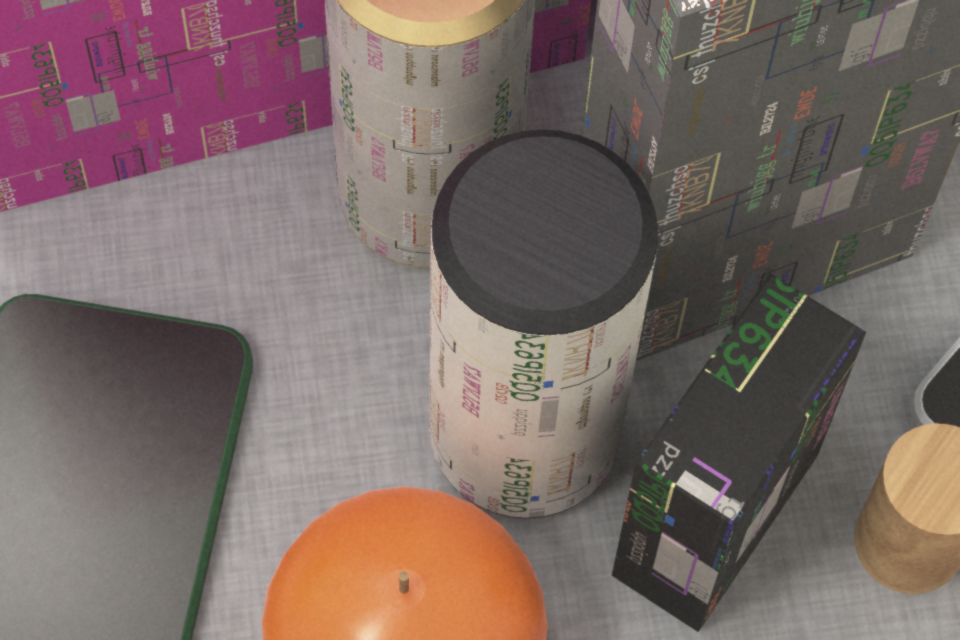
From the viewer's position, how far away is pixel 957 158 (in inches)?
29.87

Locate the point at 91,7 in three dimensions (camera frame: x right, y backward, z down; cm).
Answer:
(-10.0, -66.2, -8.0)

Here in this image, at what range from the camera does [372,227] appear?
724 millimetres

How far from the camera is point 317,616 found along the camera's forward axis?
24.94 inches

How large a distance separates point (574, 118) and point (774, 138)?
140mm

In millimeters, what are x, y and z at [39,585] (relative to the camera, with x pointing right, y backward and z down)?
(-118, -691, 71)

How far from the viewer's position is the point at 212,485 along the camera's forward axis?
0.704 m

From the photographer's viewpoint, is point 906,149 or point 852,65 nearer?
point 852,65

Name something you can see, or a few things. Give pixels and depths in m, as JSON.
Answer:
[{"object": "cylinder", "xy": [914, 513], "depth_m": 0.661}]

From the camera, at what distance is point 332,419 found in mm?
721

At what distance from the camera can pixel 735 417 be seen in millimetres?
629

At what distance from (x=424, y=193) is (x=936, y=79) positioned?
0.465ft

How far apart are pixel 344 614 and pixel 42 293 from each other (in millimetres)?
160

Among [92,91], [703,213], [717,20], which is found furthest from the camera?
[92,91]

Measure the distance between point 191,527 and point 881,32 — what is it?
0.765 ft

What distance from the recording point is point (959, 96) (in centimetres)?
65.3

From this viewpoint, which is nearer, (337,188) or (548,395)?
(548,395)

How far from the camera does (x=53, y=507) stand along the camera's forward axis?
0.700 meters
